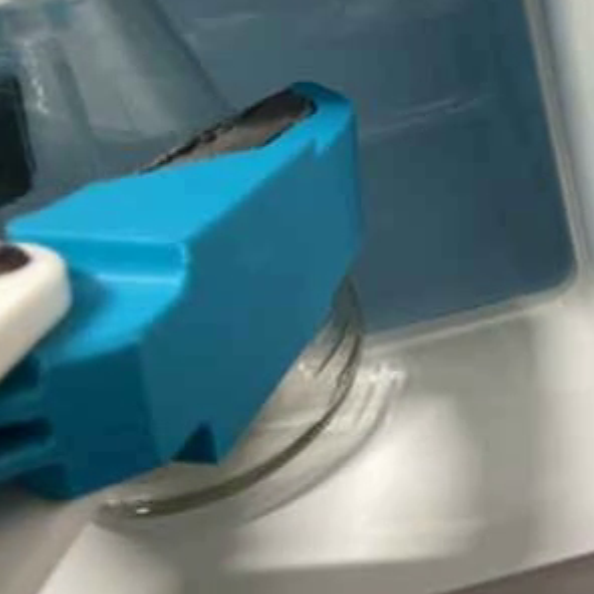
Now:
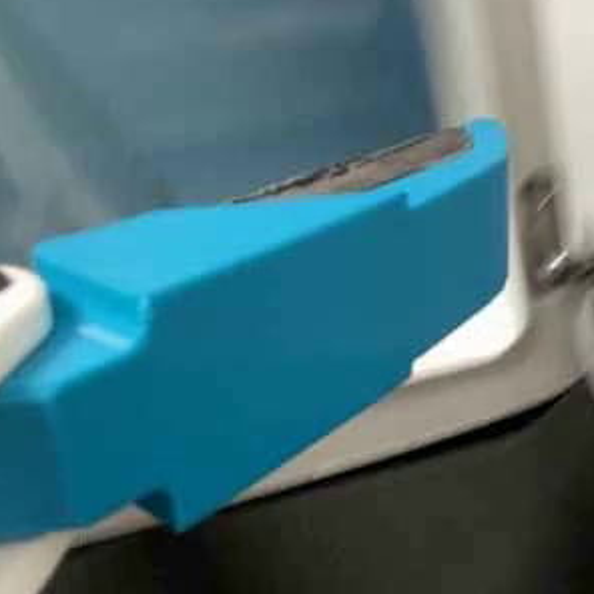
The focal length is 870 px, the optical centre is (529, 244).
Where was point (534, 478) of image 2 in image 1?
out of view
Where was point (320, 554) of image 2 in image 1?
out of view
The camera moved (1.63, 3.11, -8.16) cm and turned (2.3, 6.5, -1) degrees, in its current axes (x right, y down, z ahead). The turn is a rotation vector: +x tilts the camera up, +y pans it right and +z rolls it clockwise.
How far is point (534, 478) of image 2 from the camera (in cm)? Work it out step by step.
Same point in image 1: out of view, so can't triangulate
Depth by eye ~ 23.5 cm
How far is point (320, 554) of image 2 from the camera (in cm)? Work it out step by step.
Same point in image 1: out of view, so can't triangulate
Depth by eye ~ 22.5 cm
